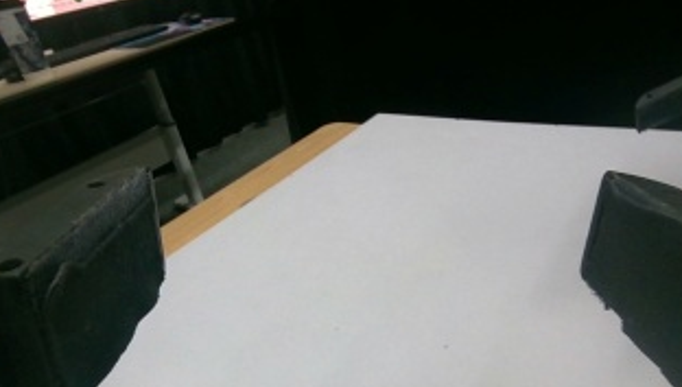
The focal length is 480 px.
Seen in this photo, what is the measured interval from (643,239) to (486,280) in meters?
0.286

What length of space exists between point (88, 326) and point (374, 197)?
43.3 centimetres

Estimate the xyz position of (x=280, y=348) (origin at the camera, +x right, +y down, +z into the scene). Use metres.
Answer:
(-0.042, 0.109, 0.330)

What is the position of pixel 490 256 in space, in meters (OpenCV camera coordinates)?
(0.120, 0.051, 0.379)

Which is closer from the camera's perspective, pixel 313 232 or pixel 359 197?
pixel 313 232

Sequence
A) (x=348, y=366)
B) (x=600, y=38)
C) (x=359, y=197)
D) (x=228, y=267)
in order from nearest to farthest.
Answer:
1. (x=348, y=366)
2. (x=228, y=267)
3. (x=359, y=197)
4. (x=600, y=38)

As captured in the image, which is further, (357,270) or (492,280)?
(357,270)

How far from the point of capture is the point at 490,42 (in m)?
1.166

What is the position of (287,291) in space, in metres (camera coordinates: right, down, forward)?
(-0.044, 0.081, 0.386)

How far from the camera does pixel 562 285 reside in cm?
33.5

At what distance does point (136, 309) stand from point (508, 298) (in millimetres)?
300

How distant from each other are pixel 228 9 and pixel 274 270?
7.471 ft

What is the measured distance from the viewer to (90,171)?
5.550ft

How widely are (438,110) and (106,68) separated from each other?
2.873 ft

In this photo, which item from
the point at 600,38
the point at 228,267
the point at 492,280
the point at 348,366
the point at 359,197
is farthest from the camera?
the point at 600,38

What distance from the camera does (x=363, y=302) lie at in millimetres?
357

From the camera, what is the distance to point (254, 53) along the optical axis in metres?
2.609

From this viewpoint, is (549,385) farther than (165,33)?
No

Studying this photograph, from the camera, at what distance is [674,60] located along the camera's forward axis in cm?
89.2

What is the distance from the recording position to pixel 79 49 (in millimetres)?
1394

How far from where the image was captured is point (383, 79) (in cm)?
149.4

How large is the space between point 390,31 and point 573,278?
1.179 m

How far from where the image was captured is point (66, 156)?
6.056ft
